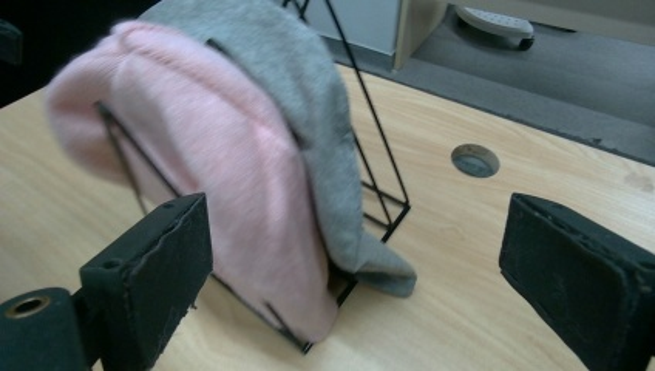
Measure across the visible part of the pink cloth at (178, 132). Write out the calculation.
Real size ≈ 15.3 cm
Edges: (84, 54), (324, 253)
Apparent size = √((324 − 84)² + (253 − 54)²) = 312 px
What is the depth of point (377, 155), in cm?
36.3
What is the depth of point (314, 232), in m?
0.188
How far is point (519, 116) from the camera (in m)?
1.275
